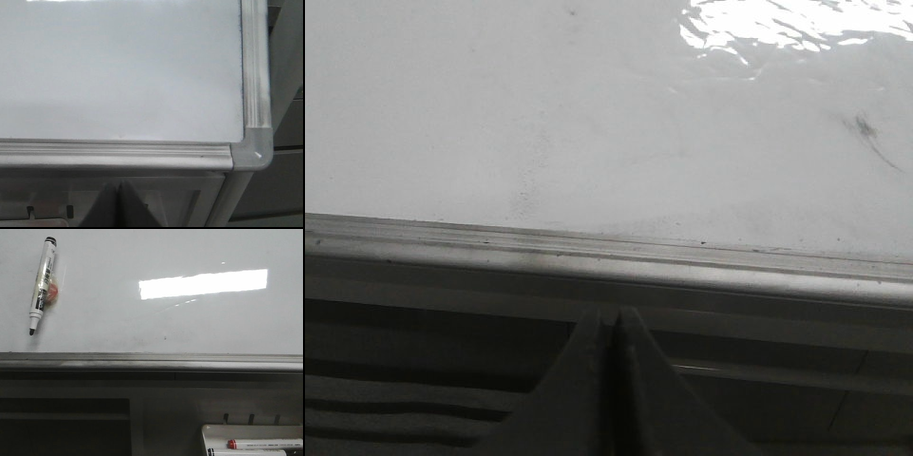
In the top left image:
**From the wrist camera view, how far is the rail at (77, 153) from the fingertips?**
Approximately 8.4 cm.

